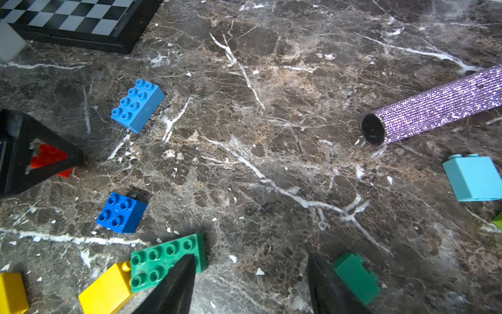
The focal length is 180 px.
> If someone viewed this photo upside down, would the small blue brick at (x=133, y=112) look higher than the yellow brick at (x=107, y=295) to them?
No
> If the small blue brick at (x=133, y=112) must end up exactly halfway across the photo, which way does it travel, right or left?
Right
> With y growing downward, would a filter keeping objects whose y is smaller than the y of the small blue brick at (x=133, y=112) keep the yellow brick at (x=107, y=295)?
No
